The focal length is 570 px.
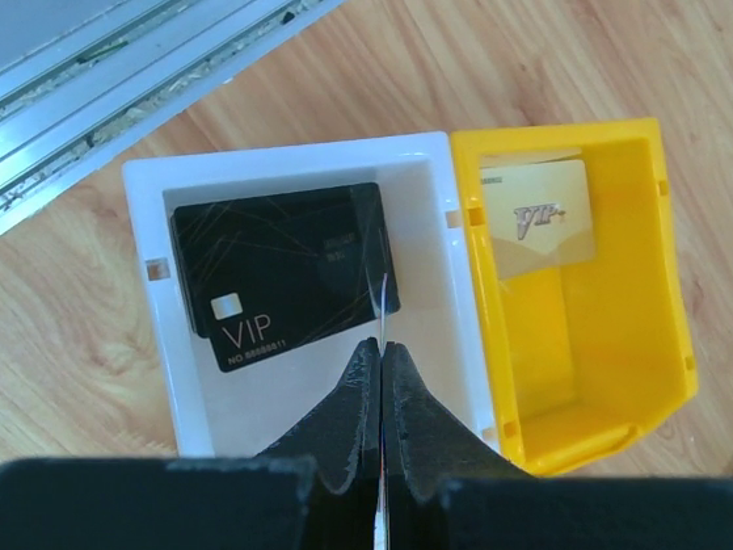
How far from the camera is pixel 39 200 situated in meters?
0.259

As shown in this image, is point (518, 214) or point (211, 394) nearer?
point (211, 394)

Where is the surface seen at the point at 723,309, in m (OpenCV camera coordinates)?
(0.259, 0.025, 0.399)

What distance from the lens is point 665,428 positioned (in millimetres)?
374

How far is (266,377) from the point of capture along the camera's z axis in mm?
270

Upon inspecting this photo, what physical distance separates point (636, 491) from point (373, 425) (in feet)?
0.203

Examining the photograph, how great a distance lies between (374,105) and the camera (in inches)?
11.81

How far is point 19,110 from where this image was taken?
10.83 inches

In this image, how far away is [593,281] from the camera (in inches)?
12.37

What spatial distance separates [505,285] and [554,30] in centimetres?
16.2

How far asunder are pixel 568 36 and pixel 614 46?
39 mm

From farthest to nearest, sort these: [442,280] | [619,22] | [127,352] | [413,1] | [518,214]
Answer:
[619,22] > [413,1] > [518,214] > [127,352] > [442,280]

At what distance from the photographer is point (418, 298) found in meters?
0.248

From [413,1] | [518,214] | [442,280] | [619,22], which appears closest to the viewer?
[442,280]

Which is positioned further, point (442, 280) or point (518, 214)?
point (518, 214)

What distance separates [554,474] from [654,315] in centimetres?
9.8

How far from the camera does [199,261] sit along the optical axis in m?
0.228

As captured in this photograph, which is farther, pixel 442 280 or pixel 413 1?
pixel 413 1

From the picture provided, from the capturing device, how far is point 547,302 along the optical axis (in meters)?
0.334

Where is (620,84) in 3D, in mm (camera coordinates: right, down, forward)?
(167, -125, 367)

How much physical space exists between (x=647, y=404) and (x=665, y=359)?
0.098ft

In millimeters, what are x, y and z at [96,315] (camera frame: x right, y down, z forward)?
(-116, 18, 247)

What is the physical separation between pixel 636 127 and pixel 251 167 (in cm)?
18.4
